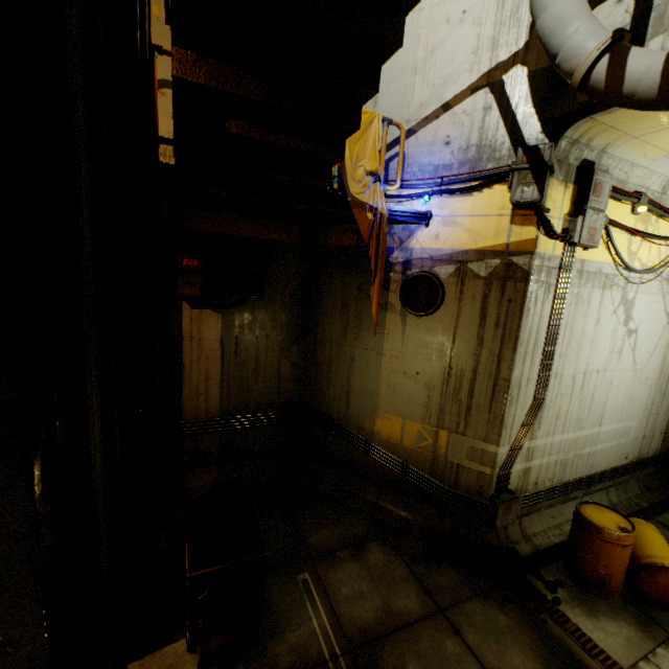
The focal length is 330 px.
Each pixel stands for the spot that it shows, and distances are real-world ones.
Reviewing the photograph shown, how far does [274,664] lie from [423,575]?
2637 mm

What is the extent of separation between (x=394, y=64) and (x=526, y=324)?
513 centimetres

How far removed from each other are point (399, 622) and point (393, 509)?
2197mm

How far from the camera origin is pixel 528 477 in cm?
636

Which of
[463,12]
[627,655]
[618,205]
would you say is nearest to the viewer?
[627,655]

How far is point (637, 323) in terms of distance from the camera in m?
6.87

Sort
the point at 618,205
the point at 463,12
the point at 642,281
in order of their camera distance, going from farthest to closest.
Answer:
1. the point at 642,281
2. the point at 618,205
3. the point at 463,12

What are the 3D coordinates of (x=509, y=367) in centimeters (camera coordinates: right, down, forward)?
(293, 55, 559)

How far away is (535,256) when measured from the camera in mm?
5254

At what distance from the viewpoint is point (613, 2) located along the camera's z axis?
4176 mm

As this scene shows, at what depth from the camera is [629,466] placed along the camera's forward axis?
7930mm

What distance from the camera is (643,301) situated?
268 inches

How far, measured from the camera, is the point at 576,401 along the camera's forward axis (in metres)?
6.53

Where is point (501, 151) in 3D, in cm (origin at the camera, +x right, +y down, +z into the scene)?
(264, -291, 530)

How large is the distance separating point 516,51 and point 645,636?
28.9 feet

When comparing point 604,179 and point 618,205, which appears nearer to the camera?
point 604,179

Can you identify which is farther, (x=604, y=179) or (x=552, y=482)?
(x=552, y=482)

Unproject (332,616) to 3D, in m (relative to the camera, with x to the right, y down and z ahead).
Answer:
(-0.02, 4.02, 4.77)

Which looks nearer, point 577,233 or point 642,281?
point 577,233

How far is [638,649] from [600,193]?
261 inches

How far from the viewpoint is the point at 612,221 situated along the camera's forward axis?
563 cm

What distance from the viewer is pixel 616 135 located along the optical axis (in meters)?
4.98

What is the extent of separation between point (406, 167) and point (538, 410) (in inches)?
197
